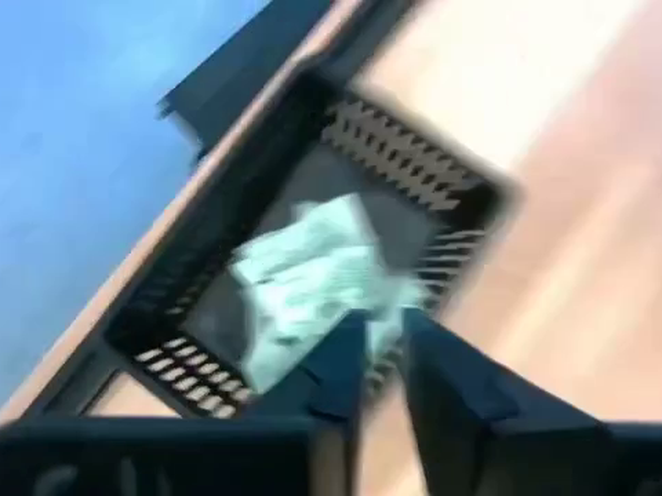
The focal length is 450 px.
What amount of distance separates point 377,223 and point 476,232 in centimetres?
6.0

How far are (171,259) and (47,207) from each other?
1.131m

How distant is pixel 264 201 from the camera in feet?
0.769

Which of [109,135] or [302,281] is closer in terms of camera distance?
[302,281]

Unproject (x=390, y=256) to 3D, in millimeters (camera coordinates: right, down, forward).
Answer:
(31, 5, 233)

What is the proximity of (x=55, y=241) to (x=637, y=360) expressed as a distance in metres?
1.216

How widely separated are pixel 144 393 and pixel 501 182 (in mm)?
201

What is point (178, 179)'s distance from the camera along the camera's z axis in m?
1.114

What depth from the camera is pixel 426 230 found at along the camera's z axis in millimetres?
235

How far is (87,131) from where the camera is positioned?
1149 mm

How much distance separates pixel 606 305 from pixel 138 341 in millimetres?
231

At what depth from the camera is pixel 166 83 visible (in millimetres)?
1158

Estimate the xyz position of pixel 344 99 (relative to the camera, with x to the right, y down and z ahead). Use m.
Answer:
(0.006, -0.068, 0.204)

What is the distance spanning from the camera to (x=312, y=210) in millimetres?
208

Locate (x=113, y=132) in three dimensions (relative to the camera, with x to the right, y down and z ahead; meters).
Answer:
(-0.557, -0.295, 1.143)

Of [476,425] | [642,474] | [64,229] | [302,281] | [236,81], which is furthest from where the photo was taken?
[64,229]

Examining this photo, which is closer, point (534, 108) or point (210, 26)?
point (534, 108)

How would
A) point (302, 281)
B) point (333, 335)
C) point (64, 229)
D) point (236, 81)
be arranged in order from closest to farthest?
point (333, 335) < point (302, 281) < point (236, 81) < point (64, 229)

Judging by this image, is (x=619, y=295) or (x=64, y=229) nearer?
(x=619, y=295)

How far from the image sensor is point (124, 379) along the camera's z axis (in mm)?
230

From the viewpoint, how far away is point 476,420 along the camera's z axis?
0.203 ft

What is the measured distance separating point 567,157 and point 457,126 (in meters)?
0.062

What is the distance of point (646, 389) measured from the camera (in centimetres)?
22.3
